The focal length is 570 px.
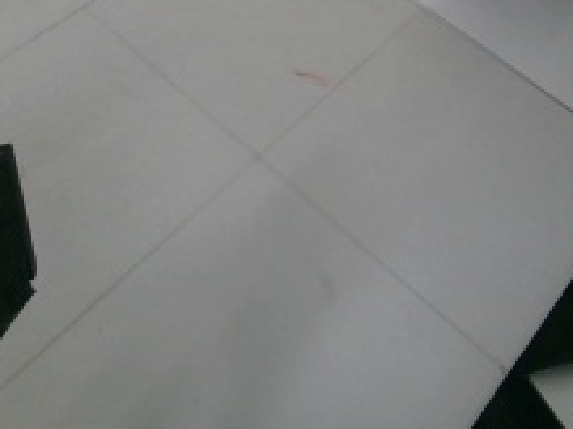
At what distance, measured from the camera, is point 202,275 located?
0.178 metres

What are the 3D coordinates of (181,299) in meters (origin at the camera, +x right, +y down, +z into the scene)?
(-0.032, 0.026, 0.174)

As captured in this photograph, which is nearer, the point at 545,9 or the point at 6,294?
the point at 6,294

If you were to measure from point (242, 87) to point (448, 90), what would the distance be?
0.081 m

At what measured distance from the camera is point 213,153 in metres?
0.197

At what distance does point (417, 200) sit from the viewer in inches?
7.93

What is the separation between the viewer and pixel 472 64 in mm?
232

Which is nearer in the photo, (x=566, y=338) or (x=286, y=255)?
(x=286, y=255)

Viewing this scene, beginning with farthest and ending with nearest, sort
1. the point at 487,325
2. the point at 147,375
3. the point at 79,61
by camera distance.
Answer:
the point at 79,61 → the point at 487,325 → the point at 147,375

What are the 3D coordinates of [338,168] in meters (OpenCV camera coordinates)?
(0.018, -0.016, 0.202)

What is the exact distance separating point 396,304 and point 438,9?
0.132 meters

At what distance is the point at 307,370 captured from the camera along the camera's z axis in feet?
0.560

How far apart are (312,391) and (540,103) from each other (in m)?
0.147

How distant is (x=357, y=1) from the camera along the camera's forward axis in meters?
0.238

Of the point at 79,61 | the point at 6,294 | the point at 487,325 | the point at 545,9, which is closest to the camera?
the point at 6,294

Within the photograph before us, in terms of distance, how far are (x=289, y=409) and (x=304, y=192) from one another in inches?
2.83

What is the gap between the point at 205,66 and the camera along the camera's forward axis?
0.213 m

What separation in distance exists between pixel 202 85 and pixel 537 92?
133mm

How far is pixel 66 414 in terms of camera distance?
0.510 feet

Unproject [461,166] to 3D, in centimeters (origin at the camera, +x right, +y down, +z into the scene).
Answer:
(6.4, -1.8, 21.0)

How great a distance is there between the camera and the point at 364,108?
215 millimetres

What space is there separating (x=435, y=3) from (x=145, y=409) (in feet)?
0.643

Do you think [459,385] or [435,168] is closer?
[459,385]
